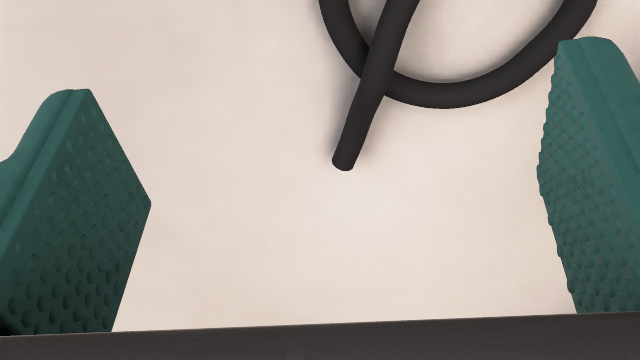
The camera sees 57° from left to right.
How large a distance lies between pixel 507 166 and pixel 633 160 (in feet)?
0.913

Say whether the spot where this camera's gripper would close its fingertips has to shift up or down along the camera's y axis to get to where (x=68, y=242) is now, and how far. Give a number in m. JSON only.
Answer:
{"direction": "down", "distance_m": 0.022}

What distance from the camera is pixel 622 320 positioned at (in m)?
0.063

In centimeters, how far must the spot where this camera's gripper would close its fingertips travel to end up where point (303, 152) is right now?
22.6

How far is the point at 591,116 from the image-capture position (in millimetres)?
96

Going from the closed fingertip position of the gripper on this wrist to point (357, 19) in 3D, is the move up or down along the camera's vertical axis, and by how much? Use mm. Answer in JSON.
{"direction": "up", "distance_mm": 69}

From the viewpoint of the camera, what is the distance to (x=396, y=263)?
17.17 inches

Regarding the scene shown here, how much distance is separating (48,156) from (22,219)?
15 mm

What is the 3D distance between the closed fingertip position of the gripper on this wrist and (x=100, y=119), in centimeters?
4.9

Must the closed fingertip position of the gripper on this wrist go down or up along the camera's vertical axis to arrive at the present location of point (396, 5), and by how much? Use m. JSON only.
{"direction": "up", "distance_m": 0.068}

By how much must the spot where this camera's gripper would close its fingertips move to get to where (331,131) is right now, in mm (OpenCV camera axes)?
(6, -18, 212)

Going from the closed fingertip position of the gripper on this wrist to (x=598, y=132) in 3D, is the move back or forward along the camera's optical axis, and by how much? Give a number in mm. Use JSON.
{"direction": "back", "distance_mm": 38}

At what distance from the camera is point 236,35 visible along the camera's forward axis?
0.298 meters

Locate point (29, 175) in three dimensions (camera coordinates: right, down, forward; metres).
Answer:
(-0.053, -0.001, 0.106)

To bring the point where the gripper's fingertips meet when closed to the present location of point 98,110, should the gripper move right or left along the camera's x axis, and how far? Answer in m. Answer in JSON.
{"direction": "left", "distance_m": 0.049}

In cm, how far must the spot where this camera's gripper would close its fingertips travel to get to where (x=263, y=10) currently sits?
17.5

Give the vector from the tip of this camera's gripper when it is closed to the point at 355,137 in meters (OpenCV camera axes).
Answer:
(0.019, -0.013, 0.192)

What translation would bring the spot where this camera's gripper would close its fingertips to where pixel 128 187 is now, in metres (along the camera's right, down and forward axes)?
(-0.046, 0.012, 0.006)

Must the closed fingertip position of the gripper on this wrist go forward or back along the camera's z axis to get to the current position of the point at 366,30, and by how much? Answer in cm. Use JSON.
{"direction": "forward", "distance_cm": 16.2}

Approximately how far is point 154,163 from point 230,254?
0.334 ft
